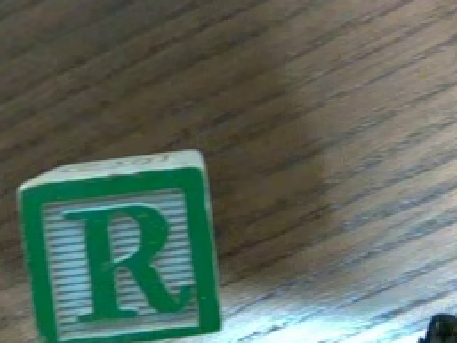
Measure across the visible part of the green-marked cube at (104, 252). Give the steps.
Real size ≈ 2.9 cm
Endpoints: (28, 262), (211, 240)
Size in pixels = √((211 - 28)² + (262 - 240)²) = 184 px
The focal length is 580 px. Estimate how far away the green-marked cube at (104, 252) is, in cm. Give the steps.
Depth = focal length · real size / size in pixels = 580 · 2.9 / 184 = 9.1 cm
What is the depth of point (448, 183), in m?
0.12
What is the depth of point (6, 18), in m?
0.12
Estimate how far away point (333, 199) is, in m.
0.12
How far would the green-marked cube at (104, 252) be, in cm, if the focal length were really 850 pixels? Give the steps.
Depth = focal length · real size / size in pixels = 850 · 2.9 / 184 = 13.4 cm
